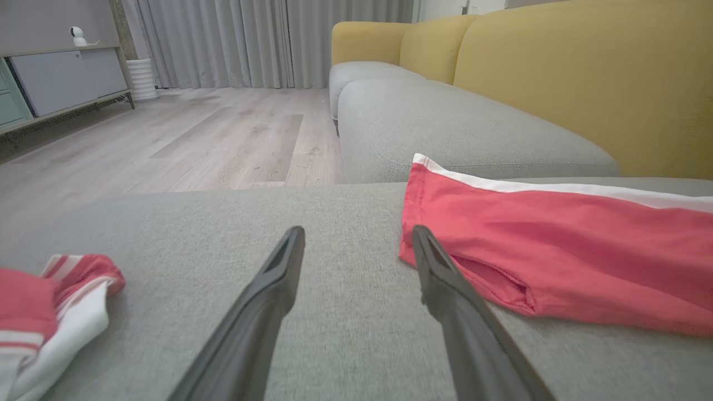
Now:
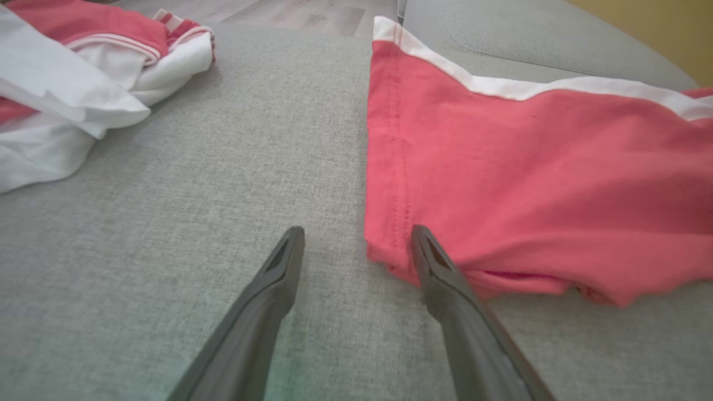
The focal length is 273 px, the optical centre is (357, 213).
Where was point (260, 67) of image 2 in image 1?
[176, 287]
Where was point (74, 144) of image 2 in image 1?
out of view
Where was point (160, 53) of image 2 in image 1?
[44, 336]
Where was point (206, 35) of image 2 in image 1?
[101, 291]
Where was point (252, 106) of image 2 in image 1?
[159, 371]
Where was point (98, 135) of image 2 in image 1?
out of view
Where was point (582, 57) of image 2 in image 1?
[497, 151]
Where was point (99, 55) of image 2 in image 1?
out of view
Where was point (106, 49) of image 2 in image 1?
out of view
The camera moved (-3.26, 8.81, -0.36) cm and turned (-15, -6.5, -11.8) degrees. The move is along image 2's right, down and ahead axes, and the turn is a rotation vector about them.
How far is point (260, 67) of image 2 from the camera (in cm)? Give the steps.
In image 1: (176, 287)
Lens distortion: small
Without the rotation = (176, 287) rotated by (15, 6.5, 11.8) degrees = (217, 180)
Parallax in y = 180 − 67 = 113 px
Pixels from centre = 180 − 213 = -33 px
Depth = (focal length × move down − pixels from centre × move ahead) ÷ parallax = (273 × 8.81 − (-33) × (-0.36)) ÷ 113 = (2405.13 − 11.88) ÷ 113 = 2393.25 ÷ 113 = 21.2 cm
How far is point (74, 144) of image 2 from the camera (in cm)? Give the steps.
In image 1: out of view, so can't triangulate
Depth by eye ≈ 12.2 cm
